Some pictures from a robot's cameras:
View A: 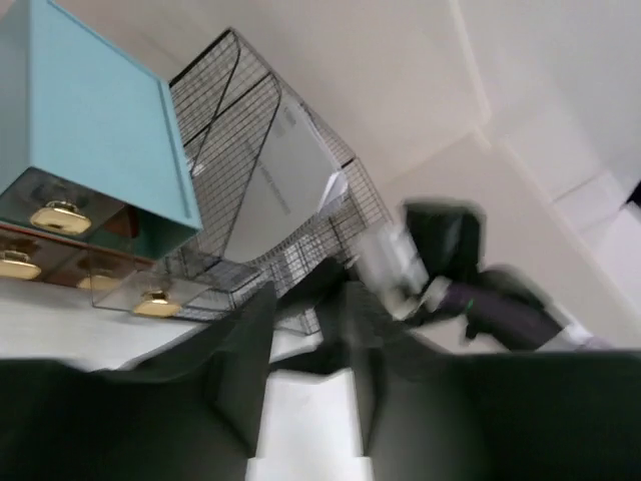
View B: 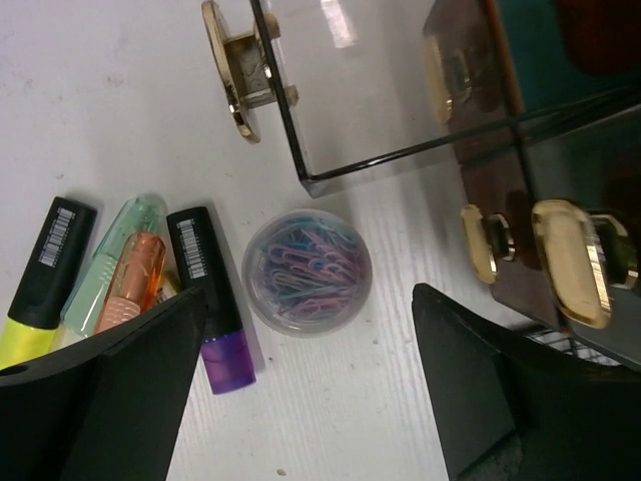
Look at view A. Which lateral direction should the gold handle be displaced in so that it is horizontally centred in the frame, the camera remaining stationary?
right
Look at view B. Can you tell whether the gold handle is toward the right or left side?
right
